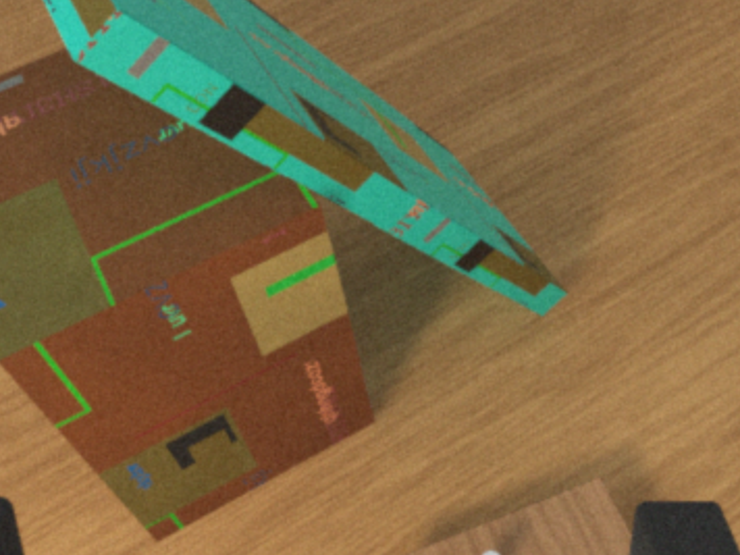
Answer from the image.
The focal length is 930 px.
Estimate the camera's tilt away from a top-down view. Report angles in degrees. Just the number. 35
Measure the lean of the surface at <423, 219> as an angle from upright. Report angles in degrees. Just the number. 0
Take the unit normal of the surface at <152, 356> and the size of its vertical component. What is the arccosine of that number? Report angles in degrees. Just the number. 90
